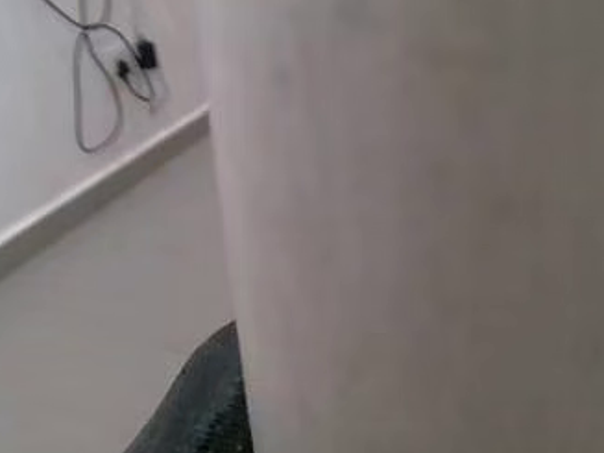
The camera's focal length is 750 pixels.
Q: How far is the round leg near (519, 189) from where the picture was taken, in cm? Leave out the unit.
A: 5.1
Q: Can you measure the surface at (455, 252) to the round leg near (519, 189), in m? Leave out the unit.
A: 0.007
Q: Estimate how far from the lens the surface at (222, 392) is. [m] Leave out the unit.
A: 0.071
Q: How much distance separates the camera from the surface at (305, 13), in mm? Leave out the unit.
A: 51
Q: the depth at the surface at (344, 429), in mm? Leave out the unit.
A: 55
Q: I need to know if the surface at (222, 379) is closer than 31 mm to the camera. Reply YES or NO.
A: NO
